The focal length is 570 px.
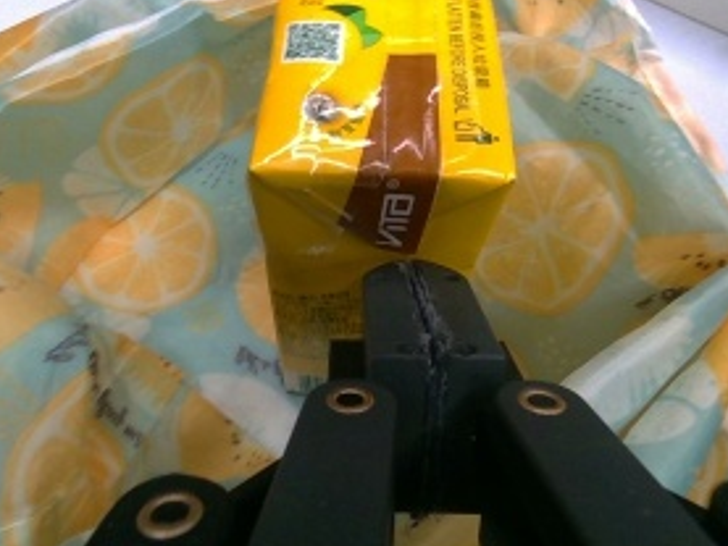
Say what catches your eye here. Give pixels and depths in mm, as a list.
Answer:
- yellow carton (382,103): 88 mm
- fruit-print bag (1,284): 134 mm

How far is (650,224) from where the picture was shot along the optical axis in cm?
13.2

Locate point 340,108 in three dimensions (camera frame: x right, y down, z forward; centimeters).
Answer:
(-0.4, -2.5, 8.7)

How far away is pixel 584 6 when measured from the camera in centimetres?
20.8

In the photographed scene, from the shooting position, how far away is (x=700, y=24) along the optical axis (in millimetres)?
268

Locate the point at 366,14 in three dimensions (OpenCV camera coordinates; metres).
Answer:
(0.000, -0.043, 0.095)

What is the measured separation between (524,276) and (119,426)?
0.120 meters

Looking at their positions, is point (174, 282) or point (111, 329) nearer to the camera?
point (111, 329)

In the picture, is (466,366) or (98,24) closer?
(466,366)

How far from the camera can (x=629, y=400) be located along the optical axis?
10.6cm

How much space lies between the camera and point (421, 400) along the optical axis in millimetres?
78

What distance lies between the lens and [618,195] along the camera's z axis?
14.1 centimetres

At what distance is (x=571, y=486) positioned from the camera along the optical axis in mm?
57

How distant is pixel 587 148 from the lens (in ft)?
0.500

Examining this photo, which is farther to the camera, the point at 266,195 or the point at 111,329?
the point at 111,329

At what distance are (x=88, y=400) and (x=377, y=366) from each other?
7.7 cm

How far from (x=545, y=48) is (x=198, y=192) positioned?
125 millimetres

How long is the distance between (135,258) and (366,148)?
0.443ft
